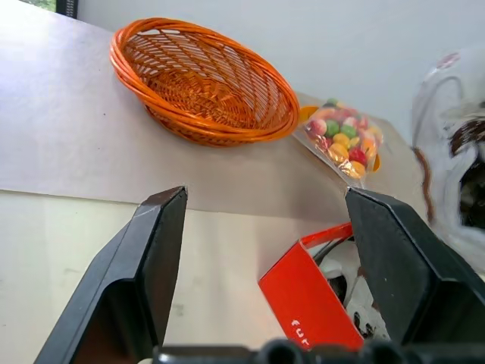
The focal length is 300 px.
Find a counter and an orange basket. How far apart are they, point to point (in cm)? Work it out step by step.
Counter: pixel (69, 130), depth ≈ 28.6 cm
Orange basket: pixel (204, 80), depth ≈ 42.3 cm
Difference across the image ≈ 14.7 cm
Depth difference = 42.3 − 28.6 = 13.7 cm
Distance = √(difference across the image² + depth difference²) = √(14.7² + 13.7²) = 20.1 cm
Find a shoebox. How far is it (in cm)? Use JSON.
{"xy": [311, 304], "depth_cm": 22.4}
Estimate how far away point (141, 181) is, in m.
0.285
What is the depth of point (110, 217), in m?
0.248
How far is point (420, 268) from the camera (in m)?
0.064
